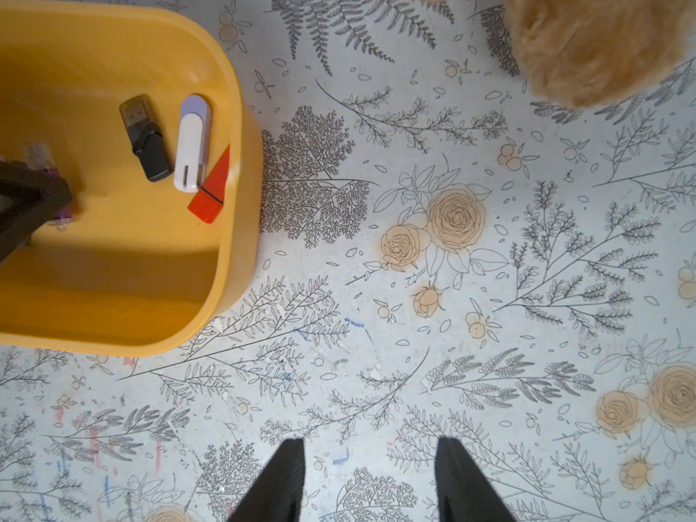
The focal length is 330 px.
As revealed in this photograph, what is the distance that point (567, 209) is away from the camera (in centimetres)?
20.9

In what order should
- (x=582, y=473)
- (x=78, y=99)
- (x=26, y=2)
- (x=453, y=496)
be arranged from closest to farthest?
(x=453, y=496), (x=26, y=2), (x=582, y=473), (x=78, y=99)

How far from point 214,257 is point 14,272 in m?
0.15

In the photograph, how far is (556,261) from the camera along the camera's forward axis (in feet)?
0.69

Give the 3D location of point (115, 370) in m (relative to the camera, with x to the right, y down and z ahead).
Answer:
(-0.166, 0.074, 0.245)

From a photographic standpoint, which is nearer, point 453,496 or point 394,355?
point 453,496

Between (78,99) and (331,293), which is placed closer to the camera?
(331,293)

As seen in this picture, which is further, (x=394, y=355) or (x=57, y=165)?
(x=57, y=165)

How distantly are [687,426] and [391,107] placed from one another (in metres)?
0.28

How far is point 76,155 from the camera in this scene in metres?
0.25

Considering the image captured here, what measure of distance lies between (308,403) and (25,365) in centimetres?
21.1

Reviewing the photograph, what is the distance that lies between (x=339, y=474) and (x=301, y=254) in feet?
0.47

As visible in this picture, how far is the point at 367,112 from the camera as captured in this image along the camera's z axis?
0.741 ft

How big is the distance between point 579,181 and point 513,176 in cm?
4.3

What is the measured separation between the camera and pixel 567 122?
8.26 inches

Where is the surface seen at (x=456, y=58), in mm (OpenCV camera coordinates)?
(74, -128, 219)

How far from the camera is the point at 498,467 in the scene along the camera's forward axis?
211 mm

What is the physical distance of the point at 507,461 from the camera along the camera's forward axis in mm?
211

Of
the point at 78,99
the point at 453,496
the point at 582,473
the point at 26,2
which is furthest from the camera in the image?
the point at 78,99

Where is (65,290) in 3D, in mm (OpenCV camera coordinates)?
(-199, 20, 245)

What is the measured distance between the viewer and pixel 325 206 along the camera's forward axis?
0.749 ft

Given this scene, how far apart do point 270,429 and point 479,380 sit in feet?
0.48

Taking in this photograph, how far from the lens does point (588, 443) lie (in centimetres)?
20.4
